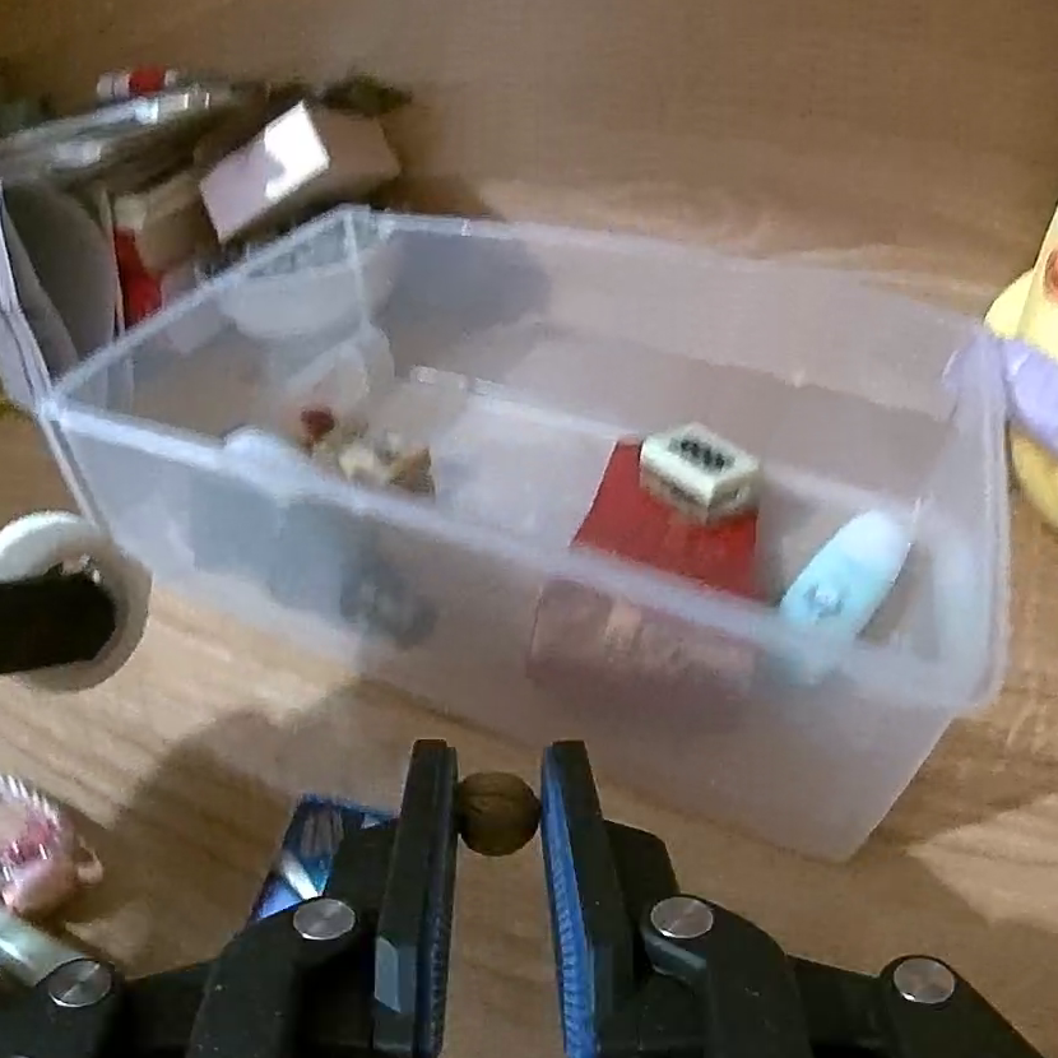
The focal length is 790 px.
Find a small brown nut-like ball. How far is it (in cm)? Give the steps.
Pixel: (500, 815)
Opposite edges: (497, 771), (497, 857)
Size in the image = 857 - 771 = 86 px
Physical size ≈ 1.3 cm
Depth = focal length × physical size / size in the image = 790 × 1.3 / 86 = 11.9 cm
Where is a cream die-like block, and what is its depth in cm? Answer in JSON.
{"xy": [701, 468], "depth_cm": 24.2}
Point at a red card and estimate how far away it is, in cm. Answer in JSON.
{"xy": [676, 532], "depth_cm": 24.0}
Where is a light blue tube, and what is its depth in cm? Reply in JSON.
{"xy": [841, 589], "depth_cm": 21.2}
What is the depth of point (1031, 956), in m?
0.138
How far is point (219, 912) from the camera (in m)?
0.173
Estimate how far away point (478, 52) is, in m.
0.315
